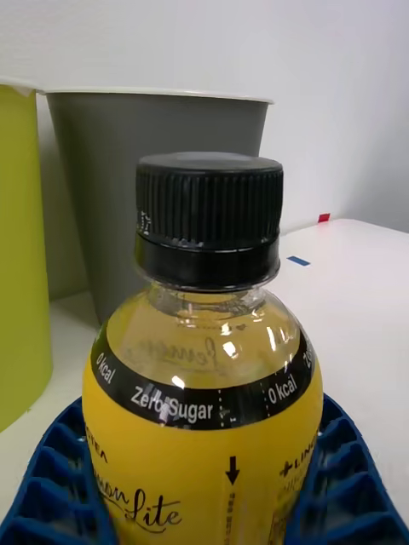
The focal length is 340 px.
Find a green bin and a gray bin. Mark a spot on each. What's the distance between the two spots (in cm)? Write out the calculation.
Green bin: at (21, 255), depth ≈ 21.9 cm
Gray bin: at (106, 187), depth ≈ 26.2 cm
Difference in the image plane ≈ 7.1 cm
Depth difference = 26.2 − 21.9 = 4.3 cm
Distance = √(difference in the image plane² + depth difference²) = √(7.1² + 4.3²) = 8.3 cm
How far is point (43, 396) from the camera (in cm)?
27.5
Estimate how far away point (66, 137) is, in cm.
26.2
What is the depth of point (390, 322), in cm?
39.5
